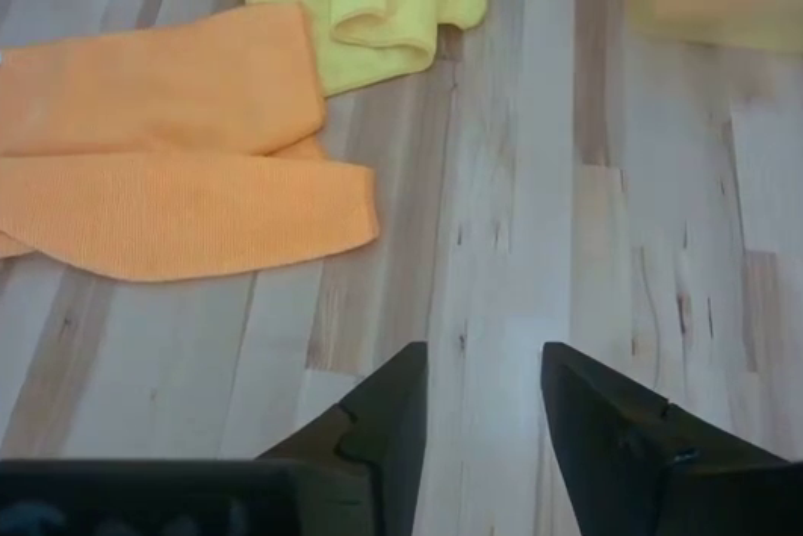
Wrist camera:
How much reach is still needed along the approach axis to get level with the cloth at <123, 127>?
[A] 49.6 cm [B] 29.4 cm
[B] 29.4 cm
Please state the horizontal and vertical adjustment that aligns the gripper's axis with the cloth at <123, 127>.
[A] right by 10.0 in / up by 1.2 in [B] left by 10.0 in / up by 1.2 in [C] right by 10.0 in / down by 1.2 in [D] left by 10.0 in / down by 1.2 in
[B] left by 10.0 in / up by 1.2 in
